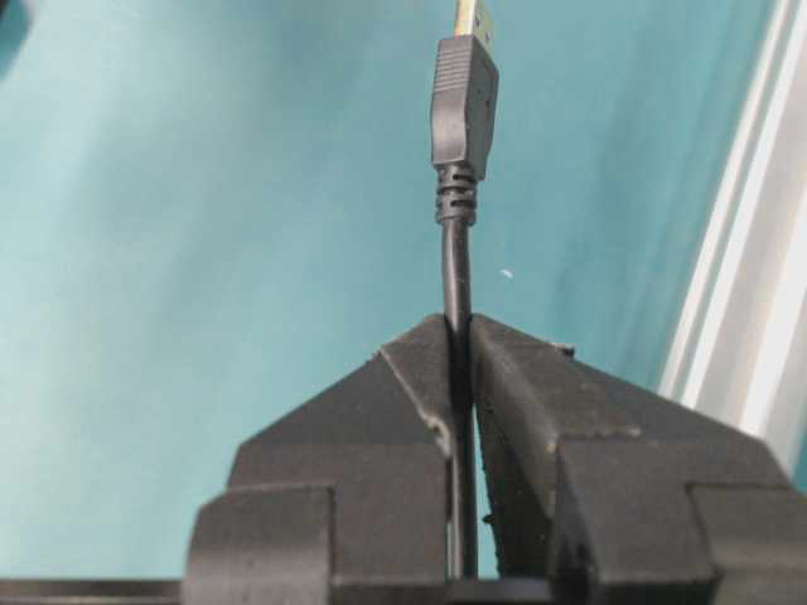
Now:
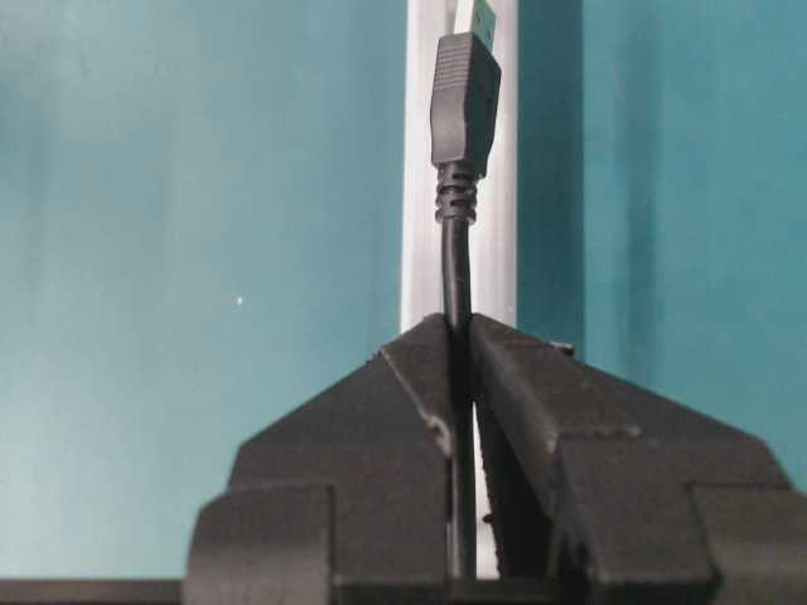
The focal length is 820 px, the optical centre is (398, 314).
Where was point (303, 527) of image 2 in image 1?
on the gripper
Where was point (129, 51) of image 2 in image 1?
out of view
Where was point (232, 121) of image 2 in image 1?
[546, 92]
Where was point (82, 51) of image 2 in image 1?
out of view
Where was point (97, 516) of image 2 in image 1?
hidden
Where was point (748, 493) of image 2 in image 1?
on the gripper
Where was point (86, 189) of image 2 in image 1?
[379, 112]
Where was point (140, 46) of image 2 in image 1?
out of view
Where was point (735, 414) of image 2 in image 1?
out of view
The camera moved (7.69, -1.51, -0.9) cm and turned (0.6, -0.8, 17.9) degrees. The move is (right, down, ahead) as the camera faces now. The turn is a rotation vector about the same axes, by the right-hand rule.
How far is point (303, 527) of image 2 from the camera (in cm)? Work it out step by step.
In image 1: it moves with the camera, so can't triangulate
Depth by eye ≈ 6.8 cm
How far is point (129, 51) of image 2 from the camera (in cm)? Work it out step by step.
In image 1: out of view, so can't triangulate
Depth by eye ≈ 26.2 cm
